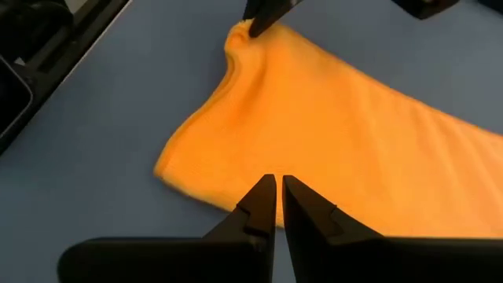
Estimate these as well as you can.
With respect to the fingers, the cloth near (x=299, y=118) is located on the right.
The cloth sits 8 in from the camera.
